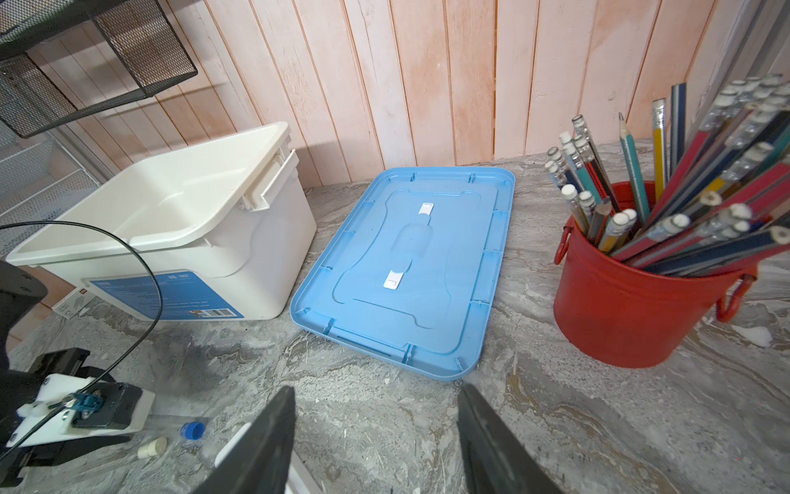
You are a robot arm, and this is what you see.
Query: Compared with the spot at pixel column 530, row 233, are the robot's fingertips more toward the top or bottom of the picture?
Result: Bottom
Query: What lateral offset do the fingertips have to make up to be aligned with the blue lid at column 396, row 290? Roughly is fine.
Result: 3 cm right
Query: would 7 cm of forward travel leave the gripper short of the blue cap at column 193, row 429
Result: Yes
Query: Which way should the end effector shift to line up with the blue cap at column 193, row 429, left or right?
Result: Left
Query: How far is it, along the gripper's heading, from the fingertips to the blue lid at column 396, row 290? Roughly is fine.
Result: 22 cm
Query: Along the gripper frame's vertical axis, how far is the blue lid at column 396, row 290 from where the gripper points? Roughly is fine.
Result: 12 cm down
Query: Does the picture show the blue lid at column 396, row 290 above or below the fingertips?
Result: Above
